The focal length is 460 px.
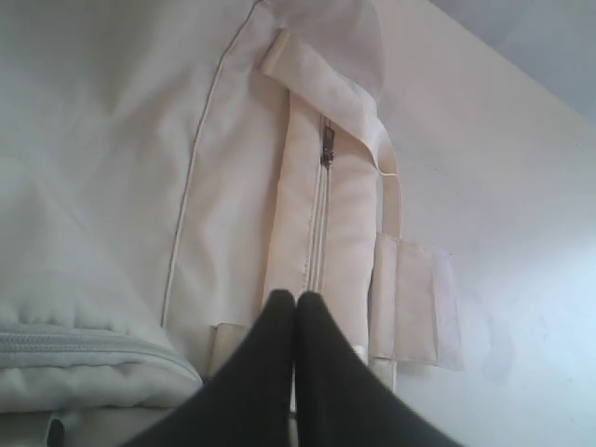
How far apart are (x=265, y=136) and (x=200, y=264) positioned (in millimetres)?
112

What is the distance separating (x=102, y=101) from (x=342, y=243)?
7.60 inches

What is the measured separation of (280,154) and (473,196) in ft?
0.846

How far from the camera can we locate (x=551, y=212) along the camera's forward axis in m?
0.530

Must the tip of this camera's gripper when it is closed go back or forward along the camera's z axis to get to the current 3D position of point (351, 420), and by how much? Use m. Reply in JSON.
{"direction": "back", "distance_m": 0.055}

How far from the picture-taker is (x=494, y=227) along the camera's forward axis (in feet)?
1.618

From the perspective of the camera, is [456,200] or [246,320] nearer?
[246,320]

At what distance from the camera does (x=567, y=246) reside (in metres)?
0.515

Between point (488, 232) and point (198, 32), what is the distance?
0.350 metres

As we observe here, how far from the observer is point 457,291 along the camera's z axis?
0.442 meters

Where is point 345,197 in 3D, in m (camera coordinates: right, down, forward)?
(0.038, -0.005, 0.358)

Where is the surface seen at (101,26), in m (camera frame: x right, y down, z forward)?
(-0.135, -0.123, 0.320)

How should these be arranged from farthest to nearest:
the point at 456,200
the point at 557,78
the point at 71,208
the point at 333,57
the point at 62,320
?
the point at 557,78 → the point at 456,200 → the point at 333,57 → the point at 71,208 → the point at 62,320

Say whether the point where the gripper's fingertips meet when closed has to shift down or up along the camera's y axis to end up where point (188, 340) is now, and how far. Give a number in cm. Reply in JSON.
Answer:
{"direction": "down", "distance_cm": 5.0}

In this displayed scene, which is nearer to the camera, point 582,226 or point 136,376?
point 136,376

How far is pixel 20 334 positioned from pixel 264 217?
0.185 metres

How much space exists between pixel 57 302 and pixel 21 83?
177 millimetres

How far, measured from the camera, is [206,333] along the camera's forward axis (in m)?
0.282

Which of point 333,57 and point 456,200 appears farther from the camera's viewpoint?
point 456,200

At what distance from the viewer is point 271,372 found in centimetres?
7.9

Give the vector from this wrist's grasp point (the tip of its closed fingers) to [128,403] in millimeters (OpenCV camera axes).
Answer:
(-65, 46, 60)

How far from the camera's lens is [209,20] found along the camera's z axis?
1.068 ft

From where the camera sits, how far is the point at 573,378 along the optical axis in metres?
0.439

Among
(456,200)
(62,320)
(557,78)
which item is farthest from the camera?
(557,78)

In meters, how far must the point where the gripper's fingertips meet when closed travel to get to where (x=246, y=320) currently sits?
0.182

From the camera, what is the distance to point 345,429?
63 mm

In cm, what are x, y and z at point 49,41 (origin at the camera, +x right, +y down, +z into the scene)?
(-16.5, -10.9, 31.0)
